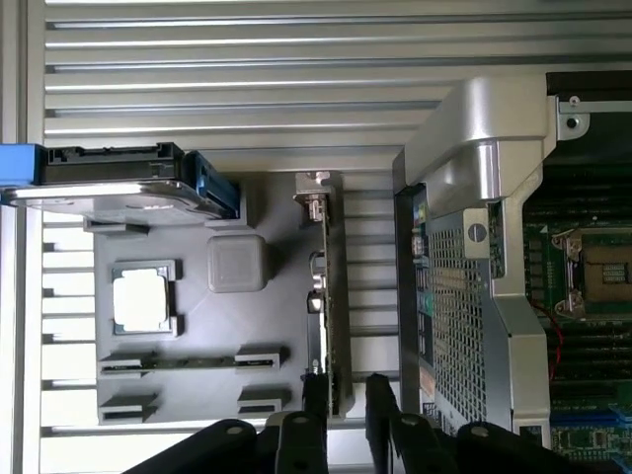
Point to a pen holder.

Pen holder not visible.

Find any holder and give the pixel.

237,326

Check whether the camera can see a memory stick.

Yes.

